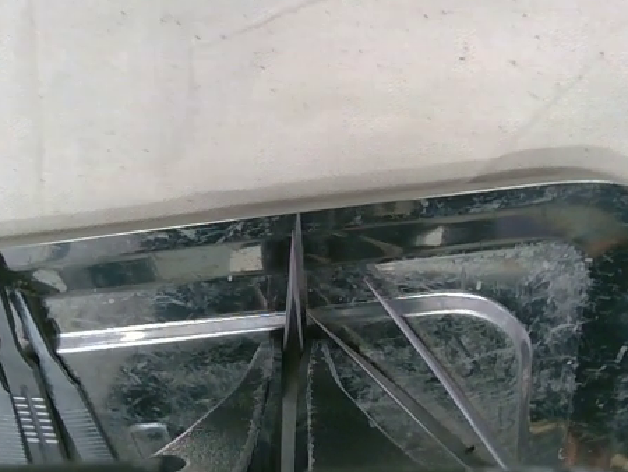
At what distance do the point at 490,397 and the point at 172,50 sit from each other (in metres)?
0.126

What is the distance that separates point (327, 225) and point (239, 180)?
0.077 feet

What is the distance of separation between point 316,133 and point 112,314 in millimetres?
76

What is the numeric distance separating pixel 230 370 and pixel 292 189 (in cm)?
6.0

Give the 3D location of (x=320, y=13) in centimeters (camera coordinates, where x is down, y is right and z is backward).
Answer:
(-4.5, 0.1, -11.1)

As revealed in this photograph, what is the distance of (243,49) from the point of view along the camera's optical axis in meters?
0.115

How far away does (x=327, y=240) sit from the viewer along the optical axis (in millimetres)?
135

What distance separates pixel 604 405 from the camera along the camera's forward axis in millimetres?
156

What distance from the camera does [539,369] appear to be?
0.499 feet

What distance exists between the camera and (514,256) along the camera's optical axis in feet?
0.443

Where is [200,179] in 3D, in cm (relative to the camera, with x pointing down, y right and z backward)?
(-1.3, -2.7, -12.9)

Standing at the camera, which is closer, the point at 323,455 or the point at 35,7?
the point at 323,455

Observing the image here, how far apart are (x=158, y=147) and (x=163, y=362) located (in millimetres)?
64

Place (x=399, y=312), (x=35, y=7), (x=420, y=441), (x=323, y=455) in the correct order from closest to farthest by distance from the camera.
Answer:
(x=323, y=455) < (x=35, y=7) < (x=399, y=312) < (x=420, y=441)

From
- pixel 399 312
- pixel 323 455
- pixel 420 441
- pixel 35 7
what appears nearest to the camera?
pixel 323 455

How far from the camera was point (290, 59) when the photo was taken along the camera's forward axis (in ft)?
0.378

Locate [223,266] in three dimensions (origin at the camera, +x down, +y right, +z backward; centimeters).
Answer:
(0.8, -2.3, -13.9)

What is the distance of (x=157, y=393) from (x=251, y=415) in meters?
0.080

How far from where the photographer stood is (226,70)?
0.117 meters

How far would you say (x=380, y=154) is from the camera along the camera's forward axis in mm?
124

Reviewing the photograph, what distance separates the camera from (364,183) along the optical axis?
0.420 ft

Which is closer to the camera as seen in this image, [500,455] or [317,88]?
[317,88]

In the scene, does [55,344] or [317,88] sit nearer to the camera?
[317,88]
